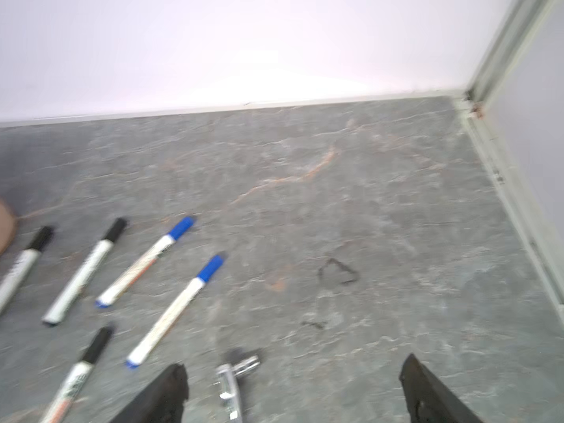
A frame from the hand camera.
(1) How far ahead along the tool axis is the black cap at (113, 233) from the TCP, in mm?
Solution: 246 millimeters.
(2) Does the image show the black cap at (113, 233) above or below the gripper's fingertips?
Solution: Above.
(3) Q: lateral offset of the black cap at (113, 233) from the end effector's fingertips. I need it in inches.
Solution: Left: 9.2 inches.
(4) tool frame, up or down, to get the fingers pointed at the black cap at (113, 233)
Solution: Down.
